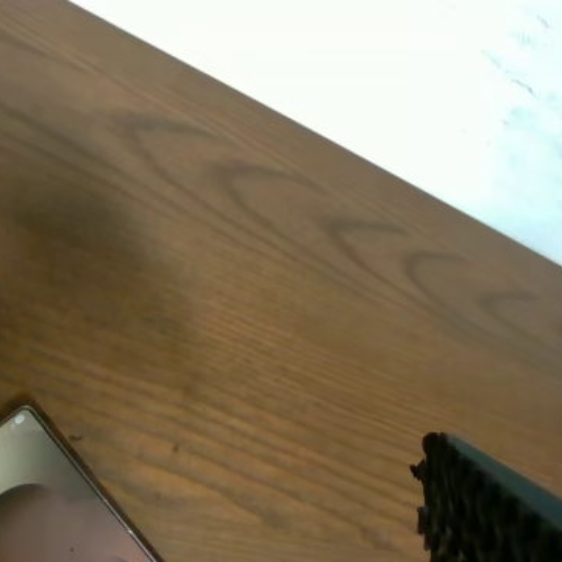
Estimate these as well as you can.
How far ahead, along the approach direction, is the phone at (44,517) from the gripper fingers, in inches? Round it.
4
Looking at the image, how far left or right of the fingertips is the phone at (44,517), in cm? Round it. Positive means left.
9
